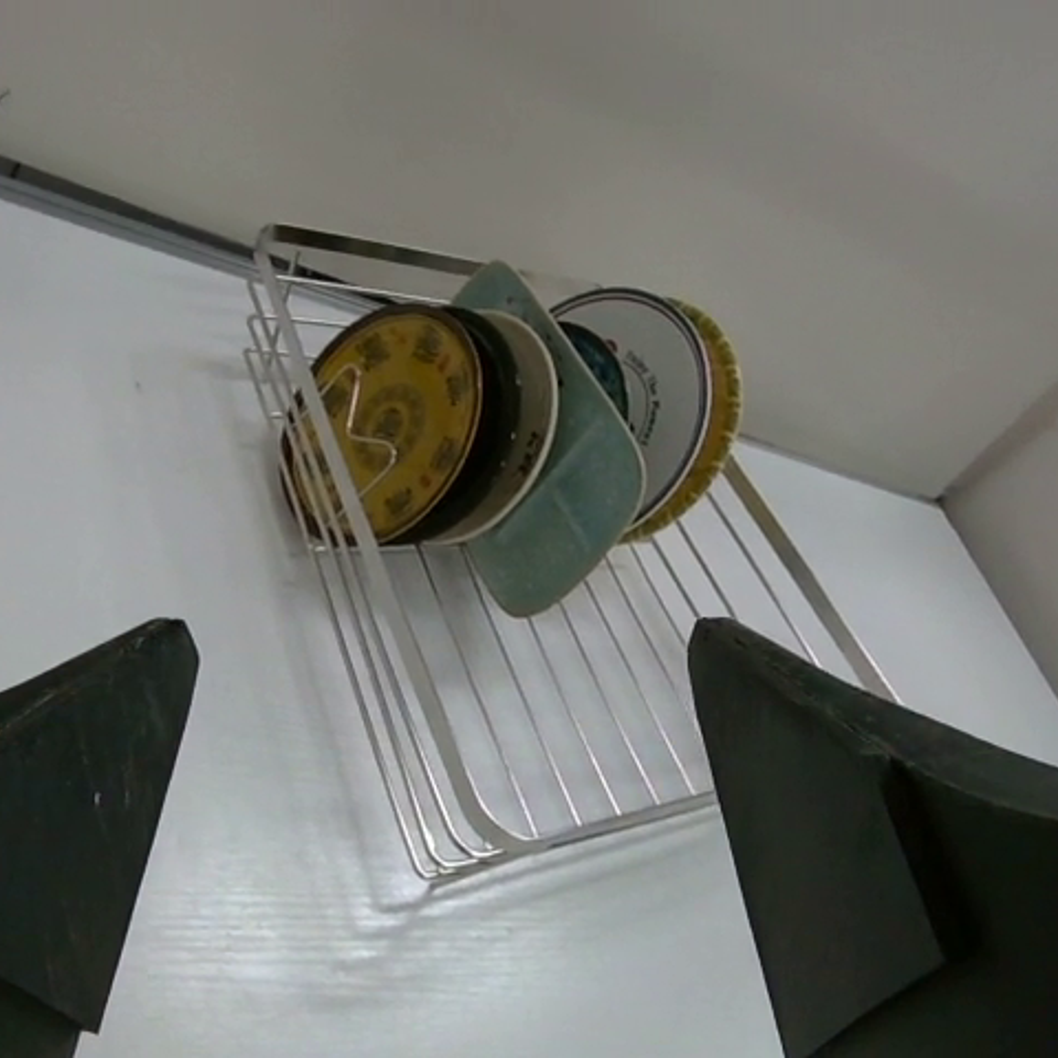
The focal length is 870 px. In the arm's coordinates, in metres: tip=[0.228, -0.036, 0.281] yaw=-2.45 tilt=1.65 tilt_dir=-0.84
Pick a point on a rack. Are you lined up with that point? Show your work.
Rack: at (541, 732)
Spot straight below the gripper: (145, 1040)
Error right in the picture ≈ 0.186 m
Error up in the picture ≈ 0.187 m
Picture right, in the arm's axes = (cos(yaw), sin(yaw)) = (cos(-2.45), sin(-2.45)) = (-0.770, -0.638)
Picture up, in the arm's axes = (-sin(yaw), cos(yaw)) = (0.638, -0.770)
Move = error right · picture right + error up · picture up = 0.186 · (-0.770, -0.638) + 0.187 · (0.638, -0.770) = (-0.024, -0.263) m
Target = tip + move = (0.228, -0.036) + (-0.024, -0.263) = (0.204, -0.299) m
Distance to move = √((-0.024)² + (-0.263)²) = 0.264 m
Lined up (within 0.02 m)? 0.264 ≥ 0.02, so no
